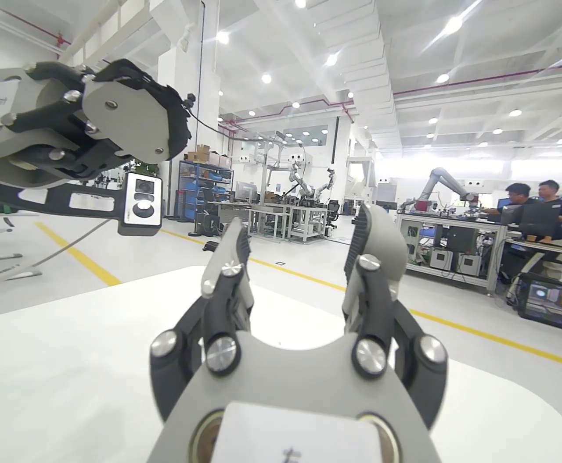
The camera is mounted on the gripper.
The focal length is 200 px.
sensor-to-point at x=436, y=15 distance (feet) = 10.7
foreground pick, the point at x=488, y=264 vs the point at x=473, y=342 = point at x=473, y=342
viewer distance to the point at x=324, y=108 (feet) = 20.9
viewer distance to the point at x=273, y=216 (feet) = 15.1
farther item, the point at x=102, y=310 vs the point at x=435, y=233 = point at x=435, y=233
